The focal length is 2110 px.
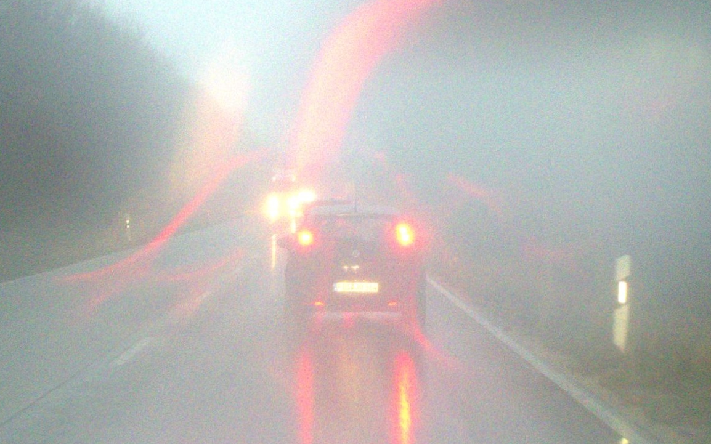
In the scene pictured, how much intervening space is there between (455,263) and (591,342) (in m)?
5.04

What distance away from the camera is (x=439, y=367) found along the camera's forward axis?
23.8 metres

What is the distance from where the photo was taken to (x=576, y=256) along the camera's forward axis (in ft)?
62.6

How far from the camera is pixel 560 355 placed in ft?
62.5

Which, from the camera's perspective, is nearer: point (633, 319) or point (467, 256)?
point (633, 319)

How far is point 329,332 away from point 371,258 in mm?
957

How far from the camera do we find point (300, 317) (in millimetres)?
23737

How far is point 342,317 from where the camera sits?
939 inches

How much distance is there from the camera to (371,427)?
77.8 feet

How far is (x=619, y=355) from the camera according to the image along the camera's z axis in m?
19.0

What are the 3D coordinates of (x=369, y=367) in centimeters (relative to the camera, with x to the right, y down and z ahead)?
(15, 163, 2375)

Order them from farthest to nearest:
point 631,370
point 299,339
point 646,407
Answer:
point 299,339 > point 631,370 > point 646,407

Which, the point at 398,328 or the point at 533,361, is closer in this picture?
the point at 533,361

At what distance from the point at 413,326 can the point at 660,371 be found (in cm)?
547

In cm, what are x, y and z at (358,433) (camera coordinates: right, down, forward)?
(3, 237, 2379)

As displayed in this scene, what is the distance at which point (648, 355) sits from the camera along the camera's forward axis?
18.9m

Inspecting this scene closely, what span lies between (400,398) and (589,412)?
4995mm

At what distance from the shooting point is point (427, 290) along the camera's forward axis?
23818 millimetres

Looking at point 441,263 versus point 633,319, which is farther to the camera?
point 441,263

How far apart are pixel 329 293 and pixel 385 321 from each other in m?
0.71

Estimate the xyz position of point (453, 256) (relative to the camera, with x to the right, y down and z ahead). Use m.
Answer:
(1.11, 0.39, 23.92)

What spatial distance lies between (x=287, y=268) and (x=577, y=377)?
573cm

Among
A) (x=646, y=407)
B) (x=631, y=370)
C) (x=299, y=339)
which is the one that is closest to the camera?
(x=646, y=407)
